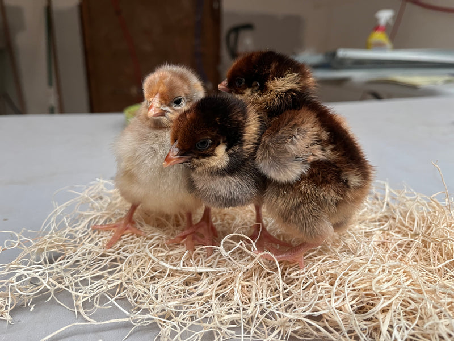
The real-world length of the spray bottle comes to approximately 0.24 m.
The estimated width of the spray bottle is 0.09 m.
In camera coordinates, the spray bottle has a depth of 2.68 m.
